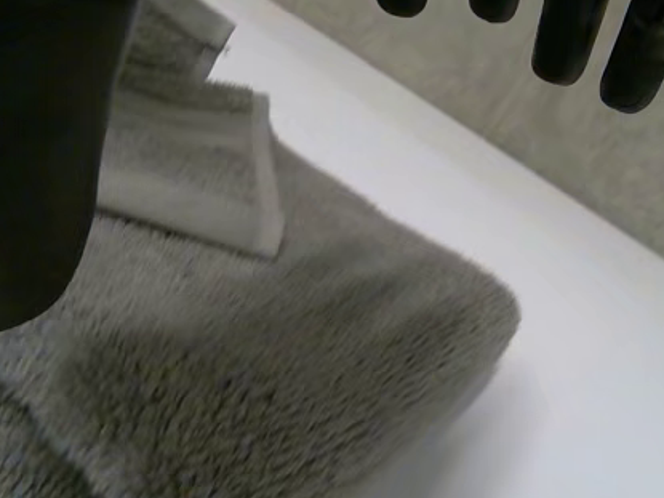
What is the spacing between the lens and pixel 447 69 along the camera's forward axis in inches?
28.25

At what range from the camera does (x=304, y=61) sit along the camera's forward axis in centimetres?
66.5

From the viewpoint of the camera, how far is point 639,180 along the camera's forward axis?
0.614 meters

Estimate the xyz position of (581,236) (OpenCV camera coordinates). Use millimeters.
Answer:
(228, -12, 561)

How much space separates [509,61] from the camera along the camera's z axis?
2.207ft

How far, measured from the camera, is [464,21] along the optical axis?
695 mm

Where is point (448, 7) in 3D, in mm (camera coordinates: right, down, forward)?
(133, -275, 704)

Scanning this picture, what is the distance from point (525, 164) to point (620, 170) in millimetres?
100

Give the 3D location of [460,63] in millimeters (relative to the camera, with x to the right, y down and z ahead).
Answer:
(146, -212, 707)

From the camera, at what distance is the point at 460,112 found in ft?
2.346

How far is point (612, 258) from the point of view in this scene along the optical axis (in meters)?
0.546

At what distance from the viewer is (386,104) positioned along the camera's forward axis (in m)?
0.650

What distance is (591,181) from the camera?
64.2 centimetres
